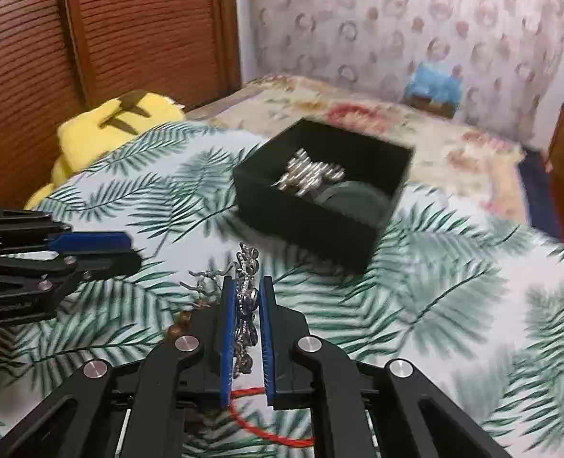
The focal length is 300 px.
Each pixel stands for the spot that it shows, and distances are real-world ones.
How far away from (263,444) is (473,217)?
28.4 centimetres

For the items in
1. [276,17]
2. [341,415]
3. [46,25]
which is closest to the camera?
[341,415]

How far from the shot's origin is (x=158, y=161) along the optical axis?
35.6 cm

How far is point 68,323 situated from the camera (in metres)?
0.19

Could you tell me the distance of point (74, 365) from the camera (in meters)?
0.16

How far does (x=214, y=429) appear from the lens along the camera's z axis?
0.475 ft

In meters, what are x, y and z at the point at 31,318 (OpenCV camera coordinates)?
(-0.113, 0.044, 0.095)

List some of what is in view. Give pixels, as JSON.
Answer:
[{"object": "silver chain", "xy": [246, 273]}, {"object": "wooden slatted door", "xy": [9, 10]}]

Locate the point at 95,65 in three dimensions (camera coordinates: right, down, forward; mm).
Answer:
(-566, -507, 673)

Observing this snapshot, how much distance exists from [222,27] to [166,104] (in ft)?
2.42

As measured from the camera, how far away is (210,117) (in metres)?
0.96

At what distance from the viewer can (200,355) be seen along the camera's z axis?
0.08m

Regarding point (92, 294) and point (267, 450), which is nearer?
point (267, 450)

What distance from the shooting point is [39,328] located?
177 mm

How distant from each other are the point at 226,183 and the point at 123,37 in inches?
32.89

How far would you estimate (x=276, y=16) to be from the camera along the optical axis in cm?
176.7

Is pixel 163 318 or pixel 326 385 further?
pixel 163 318

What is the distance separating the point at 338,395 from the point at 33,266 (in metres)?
0.15
